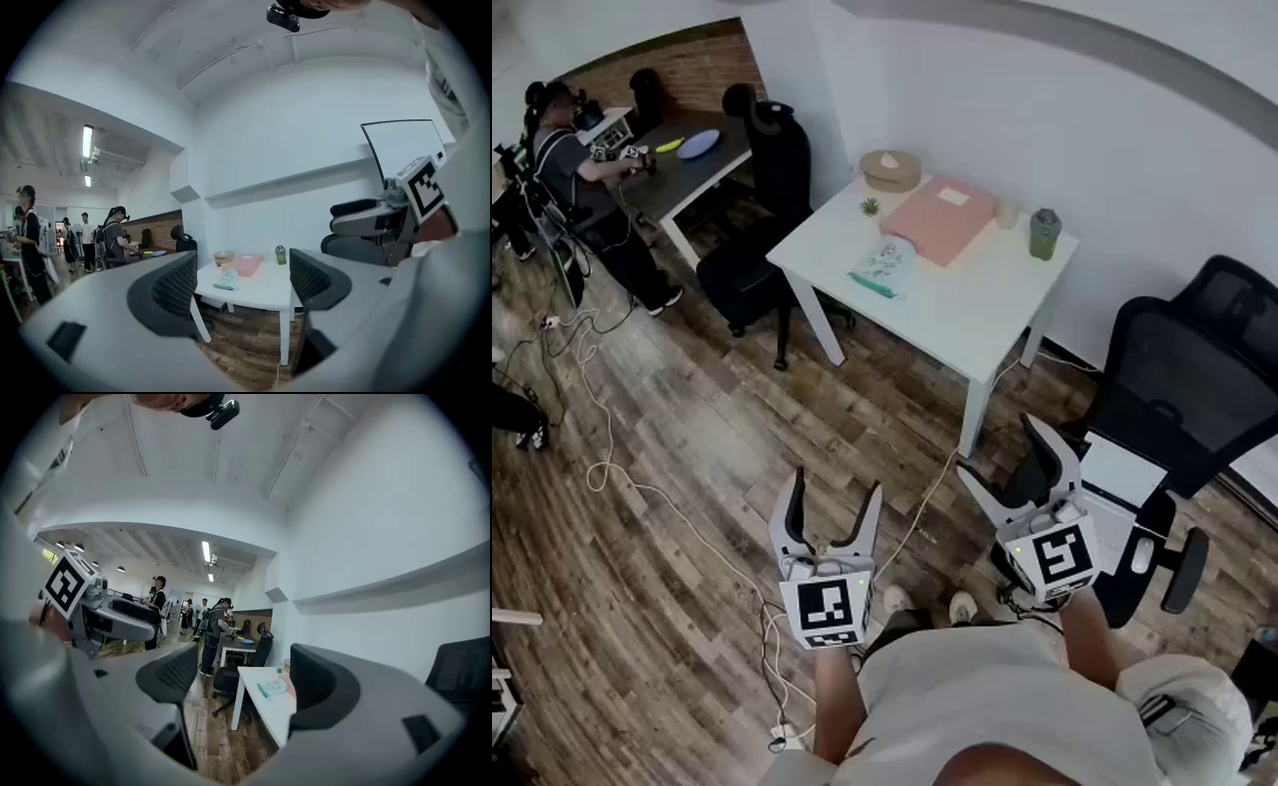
I want the one farther from the camera, the pouch at (226, 281) or the spot at (231, 244).

The spot at (231, 244)

How much farther from the camera is the spot at (226, 120) than the spot at (272, 182) in cm? A rough figure will do.

24 cm

Say the depth of the spot at (334, 262). In cm, please. A rough figure will do.

5 cm

Camera distance of the spot at (263, 295) in cm? A rough figure will do.

51 cm

Next: the spot at (183, 229) or the spot at (221, 188), which is closer to the camera?

The spot at (221, 188)

